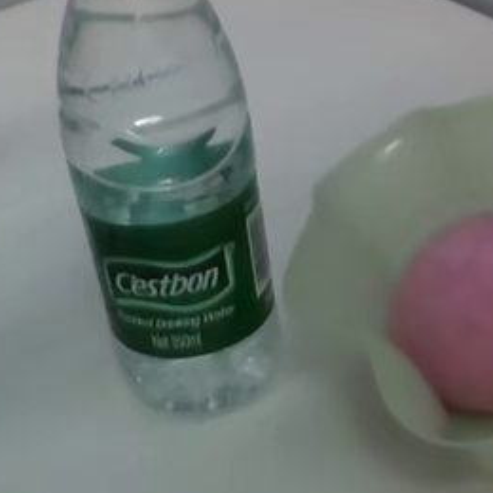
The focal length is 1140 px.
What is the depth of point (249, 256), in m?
0.372
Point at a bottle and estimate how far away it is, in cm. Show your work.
Location: (154, 110)
Opposite edges: (75, 188), (253, 162)
Span in the image = sqrt((253 - 75)^2 + (188 - 162)^2) = 180 px
Actual span ≈ 5.6 cm
Depth = focal length * actual span / span in the image = 1140 * 5.6 / 180 = 35.5 cm
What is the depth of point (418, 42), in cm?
60.4
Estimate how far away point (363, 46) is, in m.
0.614
